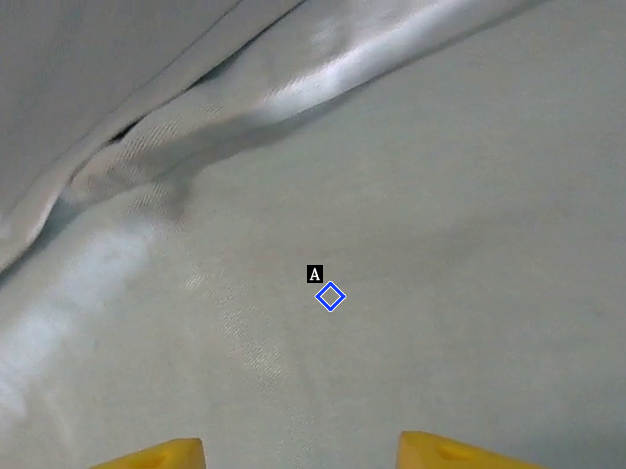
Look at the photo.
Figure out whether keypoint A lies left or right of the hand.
Right
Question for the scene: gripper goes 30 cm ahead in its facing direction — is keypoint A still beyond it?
No
